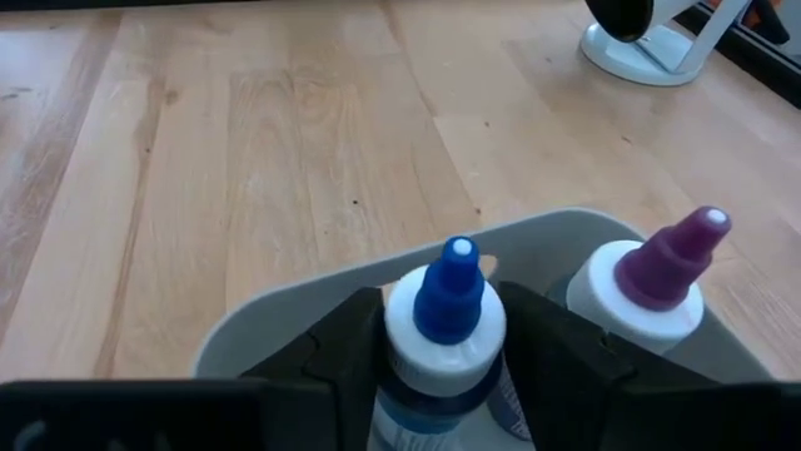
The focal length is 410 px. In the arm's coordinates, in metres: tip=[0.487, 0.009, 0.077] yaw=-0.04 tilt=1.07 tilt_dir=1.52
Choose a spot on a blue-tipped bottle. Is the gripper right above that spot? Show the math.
Blue-tipped bottle: at (447, 312)
Where the gripper would land: (423, 401)
Error right in the image: about -0.002 m
Error up in the image: about -0.017 m, ignoring height (the point only appears above the landing spot because of the viewpoint)
Image right, in the arm's axes = (cos(yaw), sin(yaw)) = (cos(-0.04), sin(-0.04)) = (0.999, -0.040)
Image up, in the arm's axes = (-sin(yaw), cos(yaw)) = (0.040, 0.999)
Move = error right * image right + error up * image up = -0.002 * (0.999, -0.040) + (-0.017) * (0.040, 0.999) = (-0.003, -0.017) m
Target = tip + move = (0.487, 0.009) + (-0.003, -0.017) = (0.484, -0.008) m
Distance to move = sqrt((-0.003)^2 + (-0.017)^2) = 0.017 m
Lined up (within 0.02 m)? 0.017 < 0.02, so yes
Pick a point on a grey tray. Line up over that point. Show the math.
Grey tray: at (270, 318)
Where the gripper would land: (423, 401)
Error right in the image: about -0.047 m
Error up in the image: about -0.003 m
Image right, in the arm's axes = (cos(yaw), sin(yaw)) = (cos(-0.04), sin(-0.04)) = (0.999, -0.040)
Image up, in the arm's axes = (-sin(yaw), cos(yaw)) = (0.040, 0.999)
Move = error right * image right + error up * image up = -0.047 * (0.999, -0.040) + (-0.003) * (0.040, 0.999) = (-0.047, -0.001) m
Target = tip + move = (0.487, 0.009) + (-0.047, -0.001) = (0.440, 0.008) m
Distance to move = sqrt((-0.047)^2 + (-0.001)^2) = 0.047 m
Lined up to begin with (within 0.02 m)? 0.047 >= 0.02, so no
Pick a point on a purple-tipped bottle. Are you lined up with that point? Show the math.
Purple-tipped bottle: at (657, 282)
Where the gripper would land: (423, 401)
Error right in the image: about 0.043 m
Error up in the image: about -0.008 m, ignoring height (the point only appears above the landing spot because of the viewpoint)
Image right, in the arm's axes = (cos(yaw), sin(yaw)) = (cos(-0.04), sin(-0.04)) = (0.999, -0.040)
Image up, in the arm's axes = (-sin(yaw), cos(yaw)) = (0.040, 0.999)
Move = error right * image right + error up * image up = 0.043 * (0.999, -0.040) + (-0.008) * (0.040, 0.999) = (0.043, -0.010) m
Target = tip + move = (0.487, 0.009) + (0.043, -0.010) = (0.530, -0.001) m
Distance to move = sqrt(0.043^2 + (-0.010)^2) = 0.044 m
Lined up (within 0.02 m)? 0.044 >= 0.02, so no
